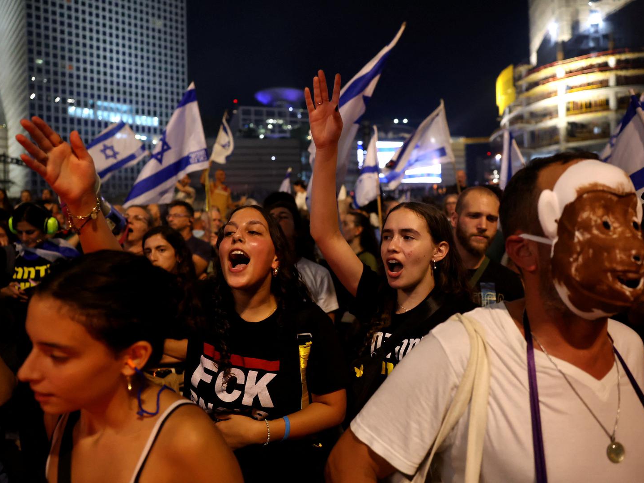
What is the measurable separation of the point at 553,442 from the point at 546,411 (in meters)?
0.09

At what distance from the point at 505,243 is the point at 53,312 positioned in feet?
4.81

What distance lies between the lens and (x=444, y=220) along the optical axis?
3.25m

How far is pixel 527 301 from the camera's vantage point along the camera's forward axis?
167 cm

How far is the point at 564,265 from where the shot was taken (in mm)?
1469

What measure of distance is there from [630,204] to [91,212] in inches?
87.9

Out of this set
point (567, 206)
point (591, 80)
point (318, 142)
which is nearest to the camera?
point (567, 206)

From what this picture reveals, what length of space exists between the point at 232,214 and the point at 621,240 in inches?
88.2

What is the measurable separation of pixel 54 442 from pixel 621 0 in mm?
79144

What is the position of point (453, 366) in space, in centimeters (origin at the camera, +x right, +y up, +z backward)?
(39, -38, -155)

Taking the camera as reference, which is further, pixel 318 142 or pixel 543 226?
pixel 318 142

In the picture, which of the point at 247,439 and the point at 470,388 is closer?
the point at 470,388

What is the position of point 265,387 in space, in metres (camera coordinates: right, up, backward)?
(-0.28, -0.73, -2.60)

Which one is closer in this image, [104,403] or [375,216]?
[104,403]

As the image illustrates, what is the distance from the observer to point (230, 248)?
2982 mm

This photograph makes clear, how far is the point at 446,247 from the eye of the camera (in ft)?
10.4

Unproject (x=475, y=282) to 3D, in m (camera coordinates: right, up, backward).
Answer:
(1.16, -0.31, -3.92)

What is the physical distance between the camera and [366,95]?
6.05m

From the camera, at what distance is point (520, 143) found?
237 feet

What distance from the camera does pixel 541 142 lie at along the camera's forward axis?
65835mm

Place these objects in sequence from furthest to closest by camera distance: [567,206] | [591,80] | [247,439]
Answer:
[591,80]
[247,439]
[567,206]

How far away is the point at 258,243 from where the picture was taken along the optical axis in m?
2.99

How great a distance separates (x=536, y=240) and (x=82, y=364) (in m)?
1.45
